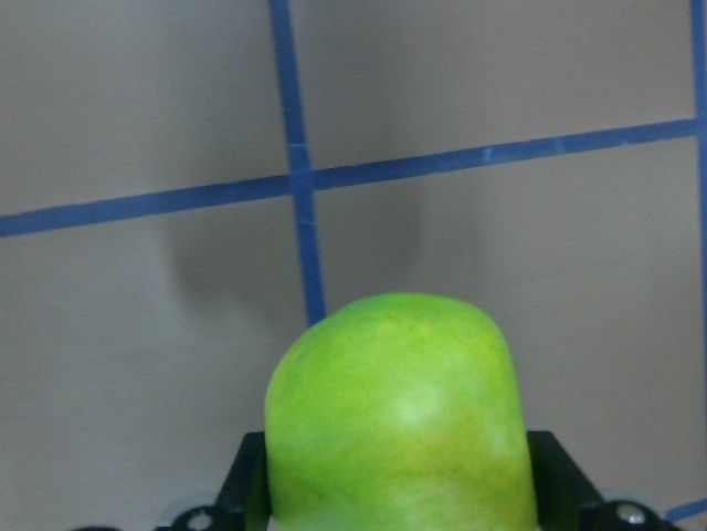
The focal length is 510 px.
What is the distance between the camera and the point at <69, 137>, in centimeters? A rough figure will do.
The camera is 23 centimeters from the point at <69, 137>.
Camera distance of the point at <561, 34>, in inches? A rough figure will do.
I'd estimate 11 inches.
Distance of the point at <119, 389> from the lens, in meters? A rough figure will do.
0.24 meters or so.
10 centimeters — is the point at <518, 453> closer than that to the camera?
no
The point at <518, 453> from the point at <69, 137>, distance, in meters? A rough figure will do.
Roughly 0.22 meters.
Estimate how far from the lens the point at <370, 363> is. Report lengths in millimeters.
The depth is 148 millimeters.
